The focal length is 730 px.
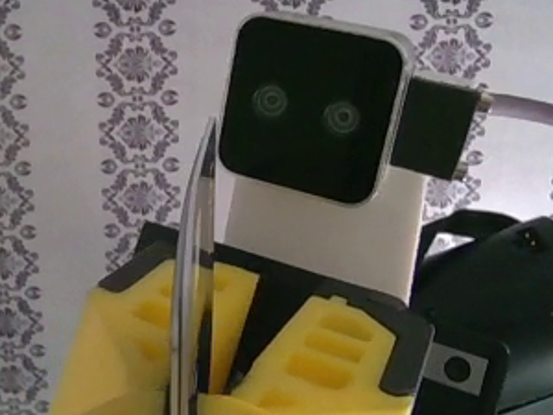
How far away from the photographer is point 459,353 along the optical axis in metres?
0.186

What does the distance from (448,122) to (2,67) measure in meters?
0.512

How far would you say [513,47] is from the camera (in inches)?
25.77

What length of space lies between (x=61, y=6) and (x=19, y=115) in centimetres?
10.3

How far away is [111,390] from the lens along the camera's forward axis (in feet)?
0.380

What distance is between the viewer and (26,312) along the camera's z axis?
0.667m

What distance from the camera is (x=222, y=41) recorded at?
62.2cm

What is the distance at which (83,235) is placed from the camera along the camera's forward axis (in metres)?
0.654

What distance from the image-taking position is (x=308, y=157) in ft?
0.600

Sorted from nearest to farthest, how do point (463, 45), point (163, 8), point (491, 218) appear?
point (491, 218) < point (163, 8) < point (463, 45)

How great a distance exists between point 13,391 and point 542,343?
576 millimetres

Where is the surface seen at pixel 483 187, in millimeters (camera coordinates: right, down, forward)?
(186, -19, 692)

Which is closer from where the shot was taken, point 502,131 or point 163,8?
point 163,8

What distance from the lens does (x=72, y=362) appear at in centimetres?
12.9

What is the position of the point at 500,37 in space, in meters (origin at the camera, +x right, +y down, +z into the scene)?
(0.192, -0.147, 0.651)

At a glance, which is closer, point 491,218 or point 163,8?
point 491,218

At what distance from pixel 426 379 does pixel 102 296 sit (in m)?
0.089
